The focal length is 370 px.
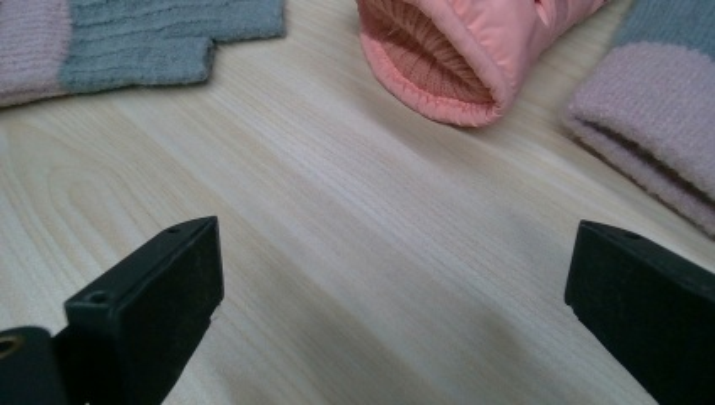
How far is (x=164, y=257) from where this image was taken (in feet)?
0.222

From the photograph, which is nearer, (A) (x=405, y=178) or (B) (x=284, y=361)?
(B) (x=284, y=361)

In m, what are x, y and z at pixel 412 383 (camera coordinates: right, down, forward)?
(0.017, 0.055, 0.110)

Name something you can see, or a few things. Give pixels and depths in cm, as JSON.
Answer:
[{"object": "orange ski glove", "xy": [456, 58], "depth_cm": 13.0}]

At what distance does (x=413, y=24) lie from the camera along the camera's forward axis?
135 mm

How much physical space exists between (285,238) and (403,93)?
0.262 feet

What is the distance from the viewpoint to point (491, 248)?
12.9 cm

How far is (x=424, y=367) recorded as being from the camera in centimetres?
11.2

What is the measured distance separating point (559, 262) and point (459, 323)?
4.1 centimetres

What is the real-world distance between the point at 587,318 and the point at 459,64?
0.091 metres

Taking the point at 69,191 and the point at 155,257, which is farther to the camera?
the point at 69,191

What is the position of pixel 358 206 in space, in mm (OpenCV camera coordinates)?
(1, 2, 139)

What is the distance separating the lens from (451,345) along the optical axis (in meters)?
0.115

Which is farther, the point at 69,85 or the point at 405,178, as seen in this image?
the point at 69,85

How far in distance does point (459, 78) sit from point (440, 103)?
0.014 meters

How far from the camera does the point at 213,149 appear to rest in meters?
0.155

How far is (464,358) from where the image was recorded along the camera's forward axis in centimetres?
11.3

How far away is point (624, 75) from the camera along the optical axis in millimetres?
137
